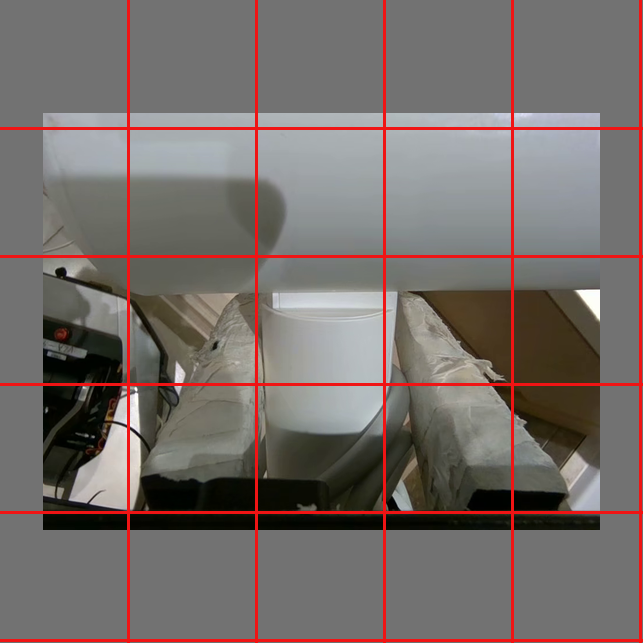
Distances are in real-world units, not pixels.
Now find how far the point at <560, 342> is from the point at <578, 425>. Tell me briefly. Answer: Close to 272 mm.
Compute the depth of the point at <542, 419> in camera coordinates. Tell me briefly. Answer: About 799 mm.
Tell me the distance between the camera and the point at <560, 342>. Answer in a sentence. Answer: It's 507 mm away.
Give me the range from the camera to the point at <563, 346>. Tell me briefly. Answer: About 507 mm from the camera.
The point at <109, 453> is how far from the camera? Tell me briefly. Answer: Depth: 853 mm.
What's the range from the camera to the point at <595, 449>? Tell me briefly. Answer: Roughly 672 mm.
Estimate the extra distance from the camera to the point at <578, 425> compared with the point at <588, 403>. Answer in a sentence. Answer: My estimate is 99 mm.
